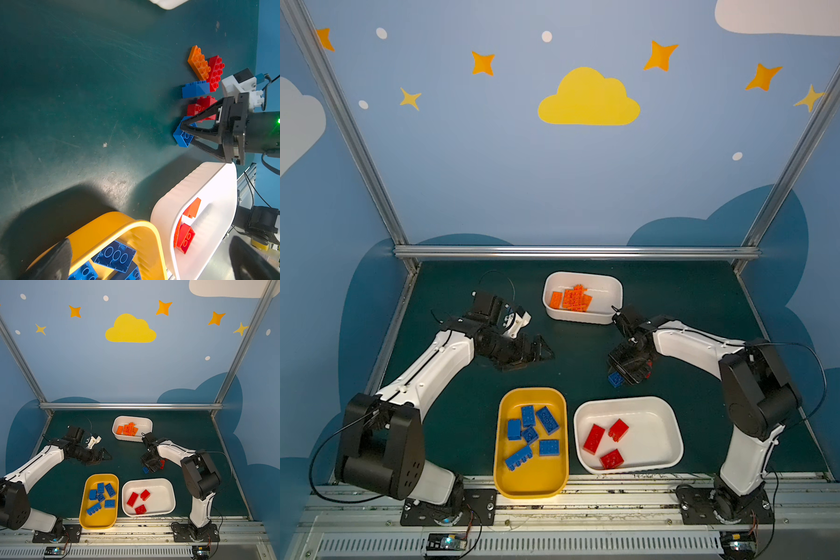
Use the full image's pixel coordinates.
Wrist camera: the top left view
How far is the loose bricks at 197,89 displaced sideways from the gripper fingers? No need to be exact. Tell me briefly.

It's 9 cm right.

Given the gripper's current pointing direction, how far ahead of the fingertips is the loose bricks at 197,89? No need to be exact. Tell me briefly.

Around 24 cm to go.

